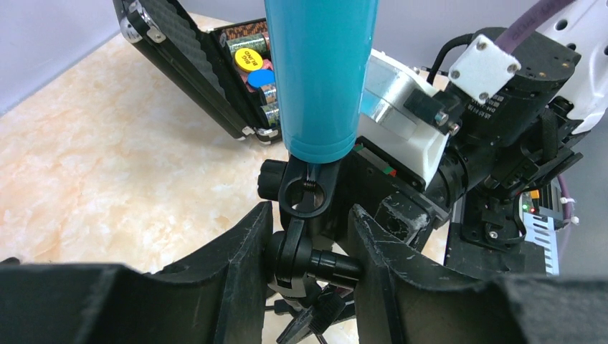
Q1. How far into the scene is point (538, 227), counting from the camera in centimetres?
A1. Around 40.4 centimeters

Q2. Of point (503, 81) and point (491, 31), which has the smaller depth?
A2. Point (503, 81)

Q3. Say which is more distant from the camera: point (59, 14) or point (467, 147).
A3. Point (59, 14)

